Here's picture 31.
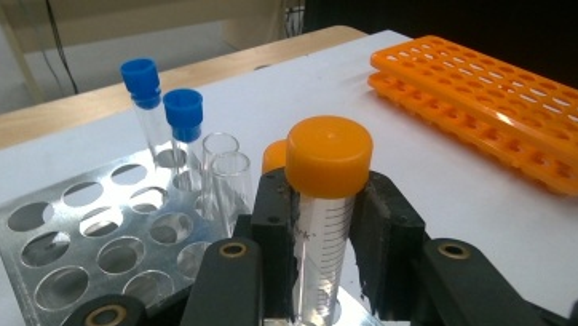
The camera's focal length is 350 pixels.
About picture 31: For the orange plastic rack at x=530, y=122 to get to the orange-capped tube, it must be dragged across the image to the left.
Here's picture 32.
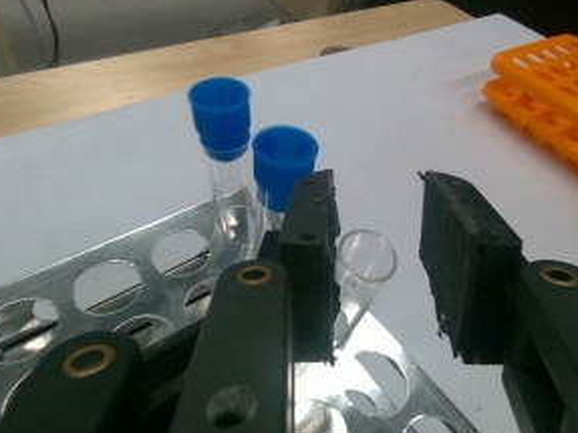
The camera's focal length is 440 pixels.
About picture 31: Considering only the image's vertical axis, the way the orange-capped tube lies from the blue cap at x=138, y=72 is down.
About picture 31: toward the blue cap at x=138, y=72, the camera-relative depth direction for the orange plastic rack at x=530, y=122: closer
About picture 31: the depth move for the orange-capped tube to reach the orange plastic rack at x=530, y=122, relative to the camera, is farther
